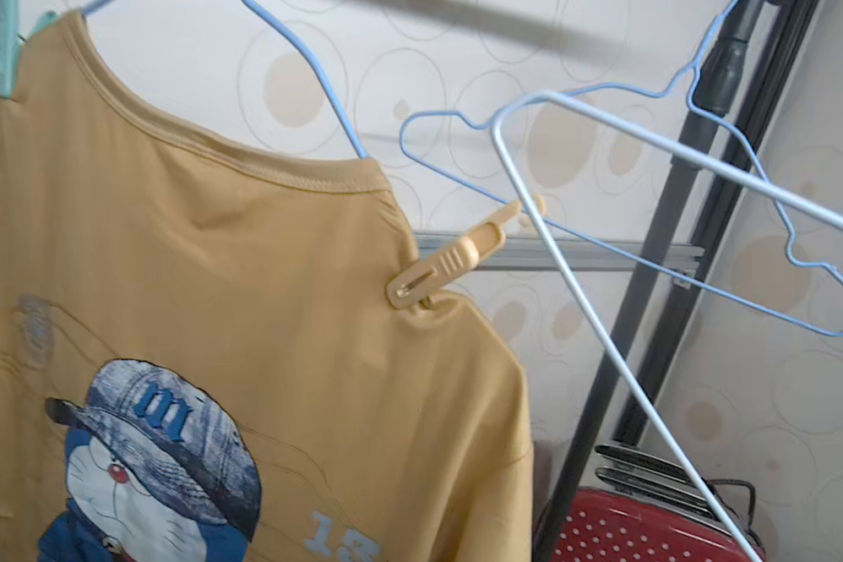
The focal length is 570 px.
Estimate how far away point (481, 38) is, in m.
0.570
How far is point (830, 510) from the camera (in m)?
0.746
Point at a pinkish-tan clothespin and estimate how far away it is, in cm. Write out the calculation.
Position in the image: (457, 259)
Opposite edges: (389, 300), (503, 228)
Size in pixels = √((503 − 389)² + (300 − 228)²) = 135 px
Physical size ≈ 5.8 cm
Distance from the camera = focal length × physical size / size in pixels = 570 × 5.8 / 135 = 24.5 cm
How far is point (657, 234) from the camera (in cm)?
50.2
